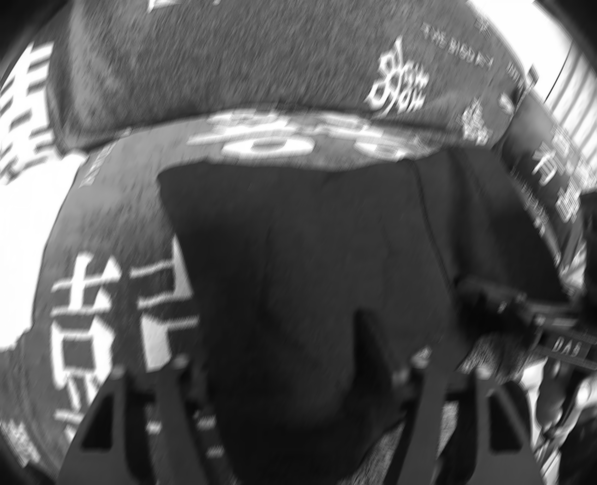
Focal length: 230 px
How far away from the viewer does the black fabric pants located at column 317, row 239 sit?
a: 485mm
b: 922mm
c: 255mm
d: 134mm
d: 134mm
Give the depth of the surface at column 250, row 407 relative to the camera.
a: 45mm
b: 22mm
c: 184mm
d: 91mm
d: 91mm
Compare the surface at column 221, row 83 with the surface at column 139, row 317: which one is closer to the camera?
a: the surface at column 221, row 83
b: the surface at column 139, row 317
b: the surface at column 139, row 317
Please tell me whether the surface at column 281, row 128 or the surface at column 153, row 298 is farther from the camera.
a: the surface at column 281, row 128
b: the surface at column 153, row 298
a: the surface at column 281, row 128
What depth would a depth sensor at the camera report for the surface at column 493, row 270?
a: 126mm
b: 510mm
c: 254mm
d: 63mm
a: 126mm
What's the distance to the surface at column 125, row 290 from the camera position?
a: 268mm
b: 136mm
b: 136mm
